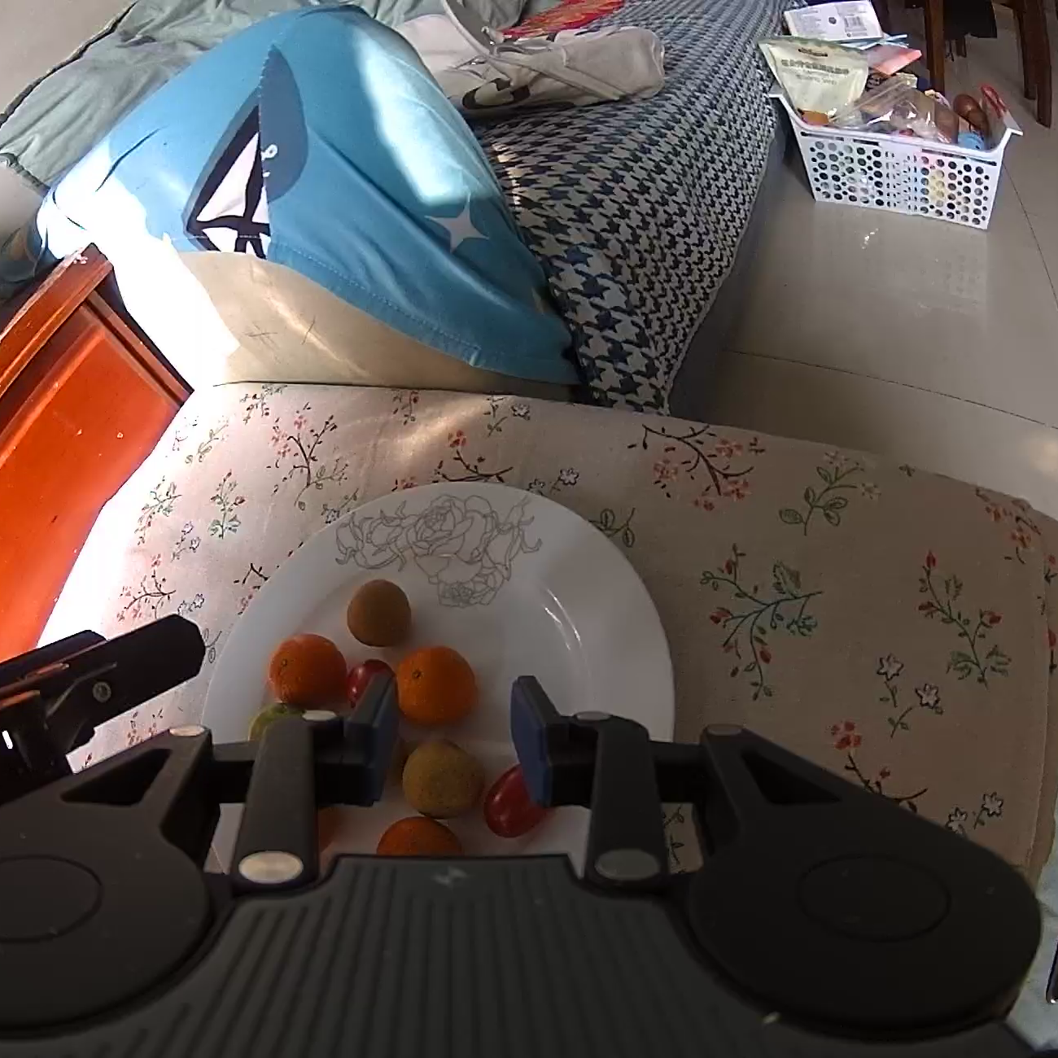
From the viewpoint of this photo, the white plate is 24 cm away.
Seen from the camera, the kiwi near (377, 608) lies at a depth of 24 cm.
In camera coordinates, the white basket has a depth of 64 cm.
